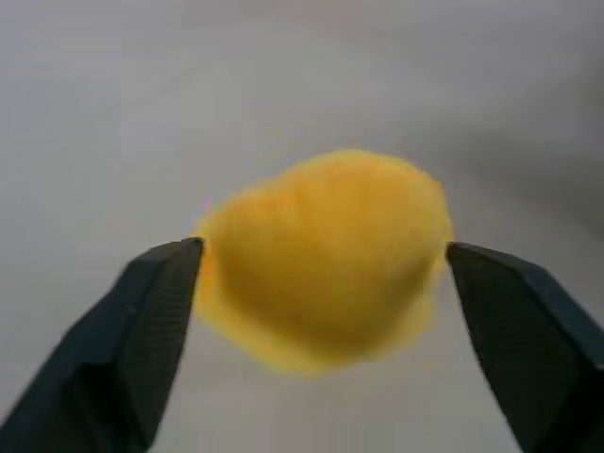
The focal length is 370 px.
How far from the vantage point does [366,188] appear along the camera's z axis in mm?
100

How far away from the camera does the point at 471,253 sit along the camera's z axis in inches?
3.49

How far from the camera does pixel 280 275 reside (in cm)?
9.6

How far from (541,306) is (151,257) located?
76 mm

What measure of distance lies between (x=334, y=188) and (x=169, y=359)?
0.057 metres

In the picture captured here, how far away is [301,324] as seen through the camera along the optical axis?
0.097m

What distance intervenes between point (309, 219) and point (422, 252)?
0.104ft

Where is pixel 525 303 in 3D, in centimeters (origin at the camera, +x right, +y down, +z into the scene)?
(4.2, 1.4, 6.9)

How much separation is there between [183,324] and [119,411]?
0.084 ft

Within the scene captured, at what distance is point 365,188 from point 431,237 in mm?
23

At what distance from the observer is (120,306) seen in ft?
0.209

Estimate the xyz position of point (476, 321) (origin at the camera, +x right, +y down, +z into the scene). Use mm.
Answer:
(41, 22, 87)

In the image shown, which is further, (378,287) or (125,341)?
(378,287)

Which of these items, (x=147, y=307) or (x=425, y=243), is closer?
(x=147, y=307)

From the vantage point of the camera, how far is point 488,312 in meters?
0.082

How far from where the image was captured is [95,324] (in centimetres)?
6.1

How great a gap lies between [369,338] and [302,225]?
0.114ft

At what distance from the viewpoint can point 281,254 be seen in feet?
0.315

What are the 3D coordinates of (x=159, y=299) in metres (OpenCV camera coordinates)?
(-0.027, 0.014, 0.071)

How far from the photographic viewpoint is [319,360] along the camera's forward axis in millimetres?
98

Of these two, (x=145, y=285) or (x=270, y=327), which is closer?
(x=145, y=285)
